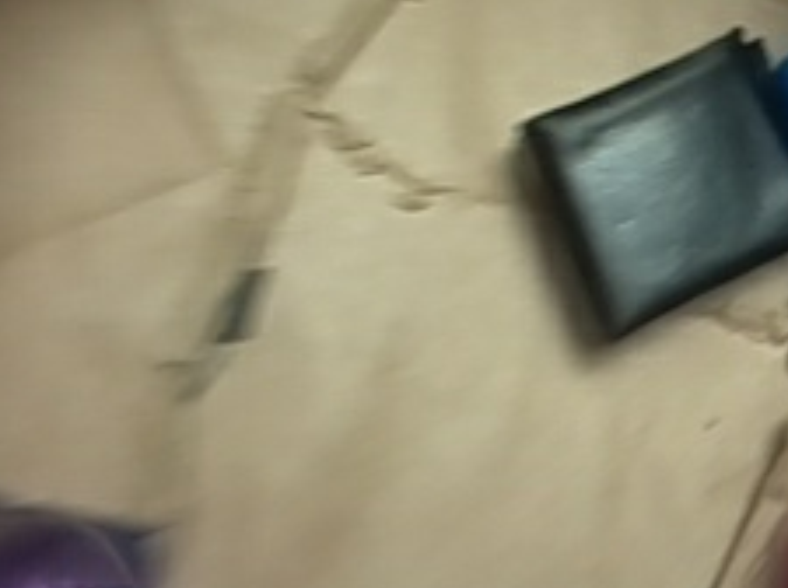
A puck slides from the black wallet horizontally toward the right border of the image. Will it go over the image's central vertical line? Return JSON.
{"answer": "no"}
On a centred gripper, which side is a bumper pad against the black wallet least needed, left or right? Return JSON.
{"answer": "left"}
